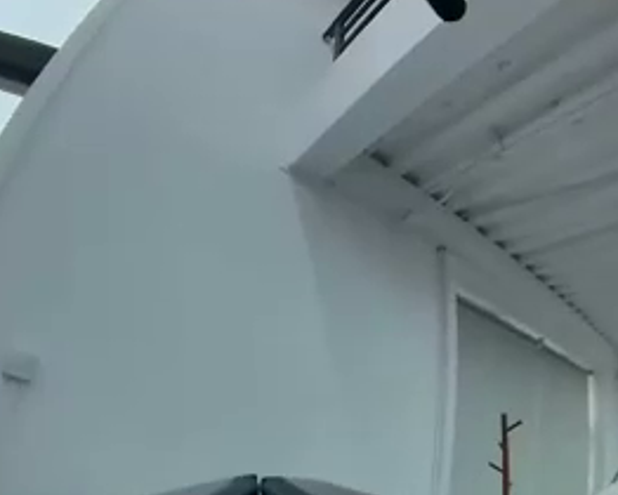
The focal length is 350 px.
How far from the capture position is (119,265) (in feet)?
4.159

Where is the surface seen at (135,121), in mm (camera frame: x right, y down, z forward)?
(-792, -613, 1522)

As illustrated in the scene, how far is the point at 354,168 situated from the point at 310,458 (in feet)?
5.198

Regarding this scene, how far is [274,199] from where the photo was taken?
1816 mm

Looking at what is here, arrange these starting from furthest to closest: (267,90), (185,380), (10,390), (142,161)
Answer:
(267,90), (142,161), (185,380), (10,390)

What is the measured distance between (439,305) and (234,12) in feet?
7.780

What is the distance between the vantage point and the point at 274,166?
1.890 m

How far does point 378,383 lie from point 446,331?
2.328 feet

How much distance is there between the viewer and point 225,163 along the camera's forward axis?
171.8 centimetres

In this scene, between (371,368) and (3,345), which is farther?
(371,368)

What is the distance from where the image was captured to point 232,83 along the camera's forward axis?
1932 millimetres

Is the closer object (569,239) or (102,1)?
(102,1)

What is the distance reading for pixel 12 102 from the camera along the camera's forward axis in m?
1.538

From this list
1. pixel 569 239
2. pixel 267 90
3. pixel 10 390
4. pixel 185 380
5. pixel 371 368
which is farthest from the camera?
pixel 569 239

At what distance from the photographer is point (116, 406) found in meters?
1.082

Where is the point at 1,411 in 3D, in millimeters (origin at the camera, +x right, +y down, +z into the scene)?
(-1026, 532, 847)

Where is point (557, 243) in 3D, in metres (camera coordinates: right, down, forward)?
(1.967, -0.069, 2.597)

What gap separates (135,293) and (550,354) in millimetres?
4022

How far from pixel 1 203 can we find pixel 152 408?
0.997 metres

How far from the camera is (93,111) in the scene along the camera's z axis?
1.417 meters

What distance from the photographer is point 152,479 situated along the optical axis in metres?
1.052

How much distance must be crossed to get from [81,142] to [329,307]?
4.578ft

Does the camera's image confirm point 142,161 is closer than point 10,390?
No
